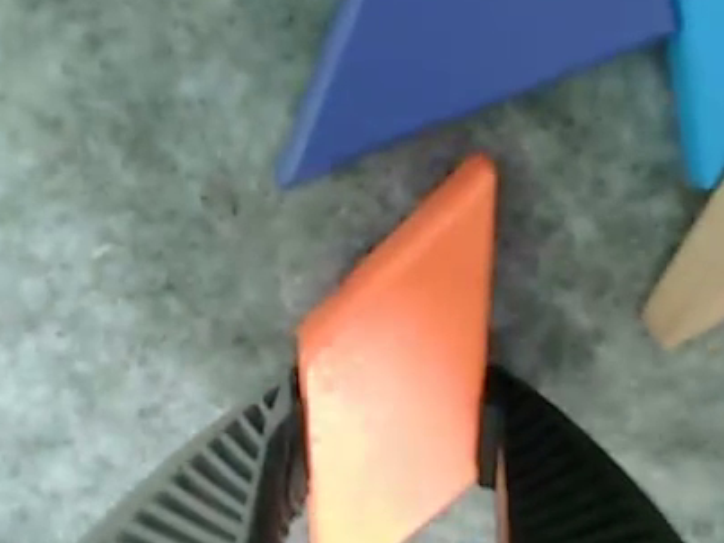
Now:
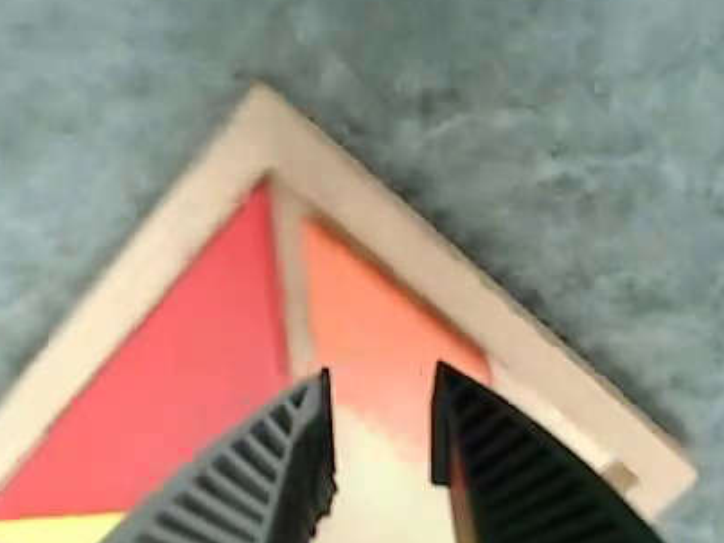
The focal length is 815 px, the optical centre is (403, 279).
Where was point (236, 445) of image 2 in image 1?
on the gripper
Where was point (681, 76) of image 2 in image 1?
out of view
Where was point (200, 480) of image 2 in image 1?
on the gripper
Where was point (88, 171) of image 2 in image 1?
out of view
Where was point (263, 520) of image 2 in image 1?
on the gripper
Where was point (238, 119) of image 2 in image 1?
out of view
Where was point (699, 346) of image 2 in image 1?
out of view
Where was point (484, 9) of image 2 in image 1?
out of view
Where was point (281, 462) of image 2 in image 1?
on the gripper
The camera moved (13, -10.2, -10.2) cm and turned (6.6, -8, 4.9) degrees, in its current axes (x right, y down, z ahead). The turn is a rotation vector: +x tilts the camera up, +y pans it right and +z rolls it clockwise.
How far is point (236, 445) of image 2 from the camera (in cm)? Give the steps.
Same point in image 1: it moves with the camera, so can't triangulate
Estimated depth: about 10.3 cm
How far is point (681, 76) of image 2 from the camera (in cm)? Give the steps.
Same point in image 1: out of view, so can't triangulate
Estimated depth: about 14.6 cm
